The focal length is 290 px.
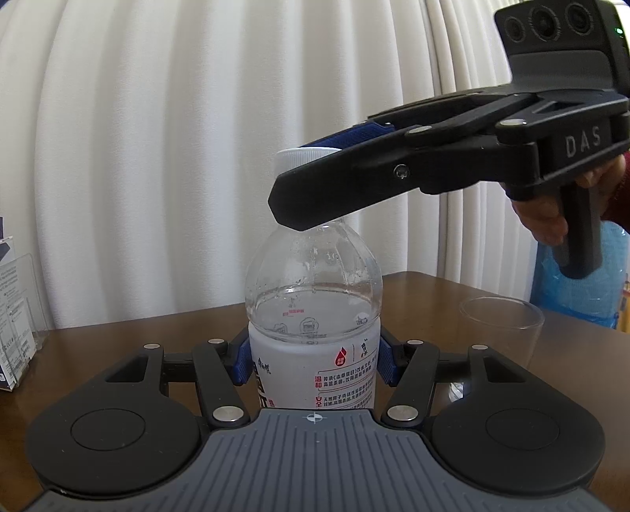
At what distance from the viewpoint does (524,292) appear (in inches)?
42.39

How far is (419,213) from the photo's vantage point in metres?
0.656

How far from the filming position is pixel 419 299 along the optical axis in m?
0.469

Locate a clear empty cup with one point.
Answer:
(502, 327)

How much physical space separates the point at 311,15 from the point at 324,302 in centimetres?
63.7

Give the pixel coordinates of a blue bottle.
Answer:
[572,299]

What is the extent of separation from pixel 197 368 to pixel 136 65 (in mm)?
491

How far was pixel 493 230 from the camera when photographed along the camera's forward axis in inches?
31.00

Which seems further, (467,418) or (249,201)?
(249,201)

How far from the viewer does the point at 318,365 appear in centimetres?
9.7

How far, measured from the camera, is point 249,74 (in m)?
0.428

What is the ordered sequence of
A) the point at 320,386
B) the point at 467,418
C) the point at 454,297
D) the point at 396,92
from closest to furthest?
the point at 467,418, the point at 320,386, the point at 454,297, the point at 396,92

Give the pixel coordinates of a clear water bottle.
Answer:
[313,315]

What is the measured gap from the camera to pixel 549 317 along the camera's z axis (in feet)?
1.117

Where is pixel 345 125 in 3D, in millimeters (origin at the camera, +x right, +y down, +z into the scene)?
(57, -265, 523)

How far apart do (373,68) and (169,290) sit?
60.7cm

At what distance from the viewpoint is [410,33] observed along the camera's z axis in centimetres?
56.4

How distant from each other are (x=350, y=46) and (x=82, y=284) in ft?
2.192

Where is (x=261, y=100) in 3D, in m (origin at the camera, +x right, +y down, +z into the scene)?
(-0.095, -0.282, 0.450)

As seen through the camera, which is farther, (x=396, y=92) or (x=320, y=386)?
(x=396, y=92)
